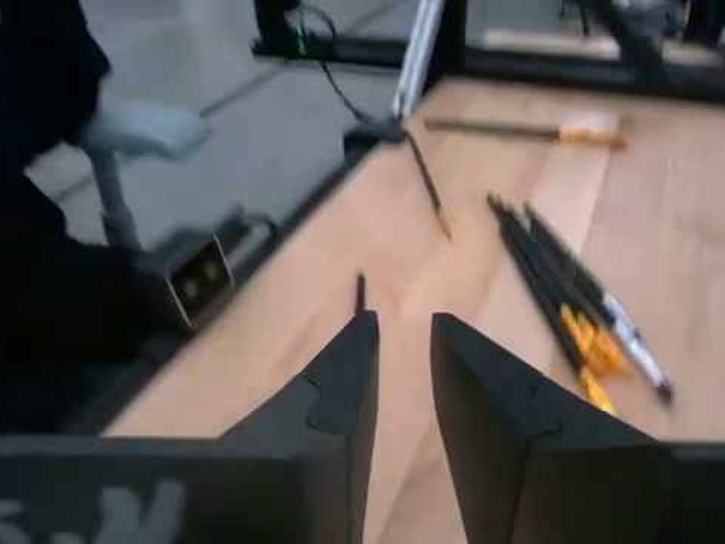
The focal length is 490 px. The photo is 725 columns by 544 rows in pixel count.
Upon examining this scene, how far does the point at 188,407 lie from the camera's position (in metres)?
0.256

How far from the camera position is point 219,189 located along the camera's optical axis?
196.2 centimetres

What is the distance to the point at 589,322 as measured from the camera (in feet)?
0.906

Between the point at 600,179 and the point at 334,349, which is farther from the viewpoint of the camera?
the point at 600,179

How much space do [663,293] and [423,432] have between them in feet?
0.574

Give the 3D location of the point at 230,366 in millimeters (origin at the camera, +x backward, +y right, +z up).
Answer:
(-275, -74, -53)

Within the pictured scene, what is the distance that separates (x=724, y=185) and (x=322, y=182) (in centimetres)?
31.6

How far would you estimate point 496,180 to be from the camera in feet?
1.314

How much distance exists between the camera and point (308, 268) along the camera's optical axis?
13.16 inches

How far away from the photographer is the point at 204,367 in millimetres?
275

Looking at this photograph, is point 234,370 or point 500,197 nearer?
point 234,370

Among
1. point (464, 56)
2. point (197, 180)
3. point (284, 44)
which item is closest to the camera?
point (464, 56)

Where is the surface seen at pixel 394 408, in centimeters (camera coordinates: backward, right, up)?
(-24.6, 1.6, -6.9)

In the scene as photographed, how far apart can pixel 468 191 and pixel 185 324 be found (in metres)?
0.237

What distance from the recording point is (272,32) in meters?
0.645

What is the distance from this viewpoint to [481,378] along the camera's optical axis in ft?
0.243

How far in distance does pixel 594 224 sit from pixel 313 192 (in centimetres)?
21.6

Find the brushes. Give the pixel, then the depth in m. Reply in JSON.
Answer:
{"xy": [568, 306], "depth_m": 0.285}
